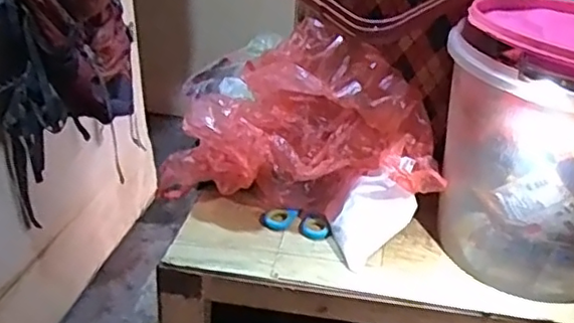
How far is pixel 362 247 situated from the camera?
665mm

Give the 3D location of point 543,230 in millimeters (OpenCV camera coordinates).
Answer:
(243, 66, 575)

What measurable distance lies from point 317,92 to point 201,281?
0.753ft

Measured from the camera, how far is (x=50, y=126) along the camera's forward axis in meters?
1.638

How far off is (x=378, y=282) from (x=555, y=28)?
0.309m

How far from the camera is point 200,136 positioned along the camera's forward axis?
691 mm

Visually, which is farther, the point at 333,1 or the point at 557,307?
the point at 333,1

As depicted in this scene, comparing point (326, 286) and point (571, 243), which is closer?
point (571, 243)

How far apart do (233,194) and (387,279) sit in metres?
0.208

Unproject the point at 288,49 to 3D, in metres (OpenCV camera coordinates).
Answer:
(0.003, -0.126, 0.728)

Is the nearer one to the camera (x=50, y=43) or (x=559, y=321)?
(x=559, y=321)

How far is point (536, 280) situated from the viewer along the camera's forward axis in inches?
24.15

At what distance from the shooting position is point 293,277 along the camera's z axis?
0.643 meters

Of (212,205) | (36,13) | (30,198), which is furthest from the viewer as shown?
(30,198)

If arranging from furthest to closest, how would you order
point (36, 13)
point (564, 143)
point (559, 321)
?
point (36, 13)
point (559, 321)
point (564, 143)

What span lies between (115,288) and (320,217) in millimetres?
1607

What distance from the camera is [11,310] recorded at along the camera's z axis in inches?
70.37

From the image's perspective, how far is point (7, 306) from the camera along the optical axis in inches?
69.69

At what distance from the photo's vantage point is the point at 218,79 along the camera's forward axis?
91.3cm

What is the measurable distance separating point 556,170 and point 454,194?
12.6 cm

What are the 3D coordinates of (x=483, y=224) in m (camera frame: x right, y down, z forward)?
(0.197, 0.064, 0.615)

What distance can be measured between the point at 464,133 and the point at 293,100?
0.680ft

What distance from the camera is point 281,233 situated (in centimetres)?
70.5
